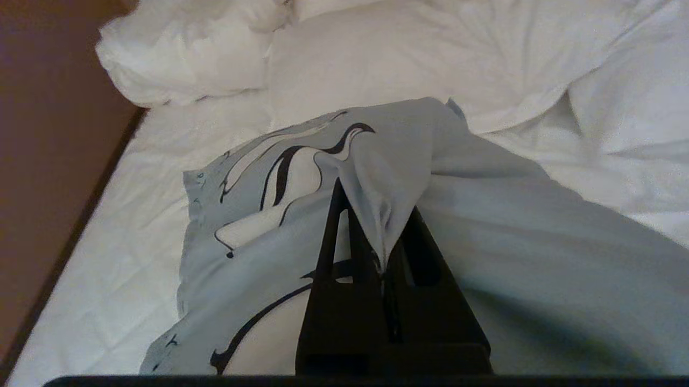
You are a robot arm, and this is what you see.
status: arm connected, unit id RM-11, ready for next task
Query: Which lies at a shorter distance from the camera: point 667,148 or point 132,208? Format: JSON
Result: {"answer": "point 667,148"}
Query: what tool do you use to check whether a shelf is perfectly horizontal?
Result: a spirit level
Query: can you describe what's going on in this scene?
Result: a black gripper is pinching a piece of grey-blue fabric with black and white curvy designs on it. the fabric is spread over rumpled white bedding, and there's a dark brown area along the left side.
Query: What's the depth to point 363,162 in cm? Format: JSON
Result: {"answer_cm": 13.5}
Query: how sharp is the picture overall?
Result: it's a bit soft and grainy, though the main shapes are still clear.
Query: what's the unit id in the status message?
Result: RM-11
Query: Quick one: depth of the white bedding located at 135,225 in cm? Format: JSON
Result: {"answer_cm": 77.2}
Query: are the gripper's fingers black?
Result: yes, they're black
